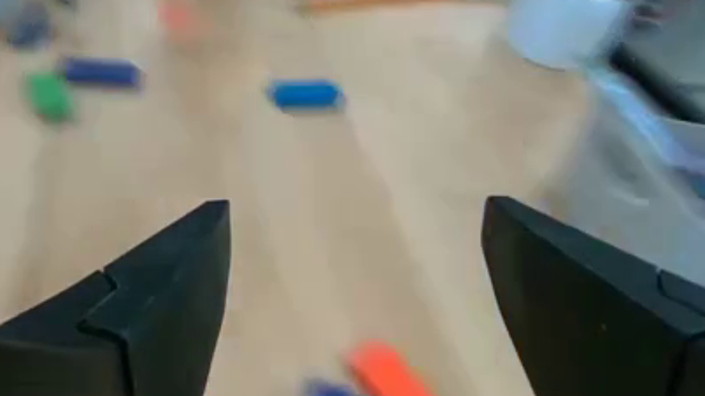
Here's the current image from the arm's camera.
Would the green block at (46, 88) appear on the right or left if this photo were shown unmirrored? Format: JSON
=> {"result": "left"}
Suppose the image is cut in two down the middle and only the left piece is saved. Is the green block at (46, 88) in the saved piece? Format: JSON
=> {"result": "yes"}
